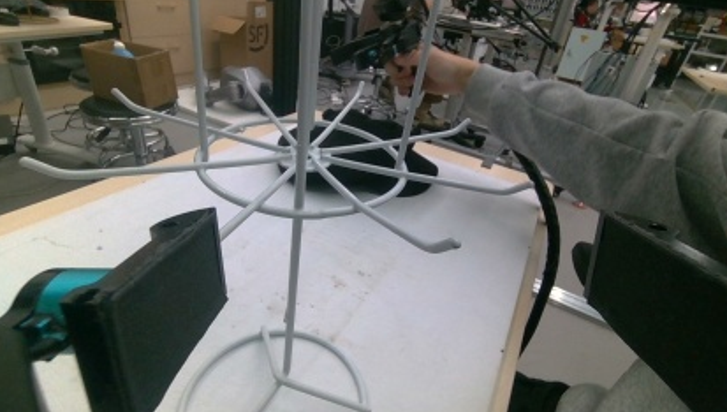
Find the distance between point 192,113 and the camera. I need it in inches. 99.7 inches
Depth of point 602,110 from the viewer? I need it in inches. 18.4 inches
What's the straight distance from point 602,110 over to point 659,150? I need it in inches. 3.2 inches
